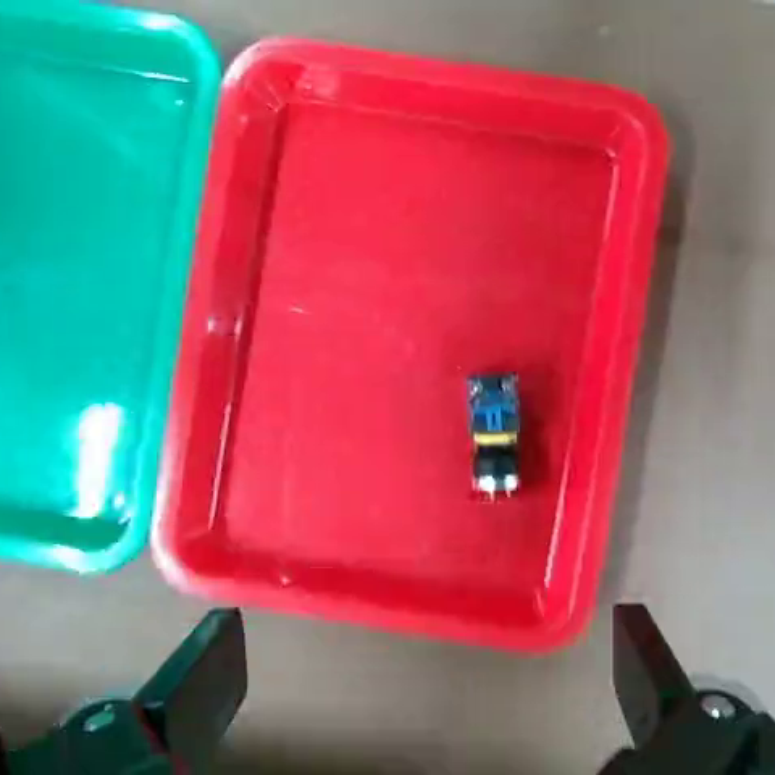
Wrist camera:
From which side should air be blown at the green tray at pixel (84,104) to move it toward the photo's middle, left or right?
left
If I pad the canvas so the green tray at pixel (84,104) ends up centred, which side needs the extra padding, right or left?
left
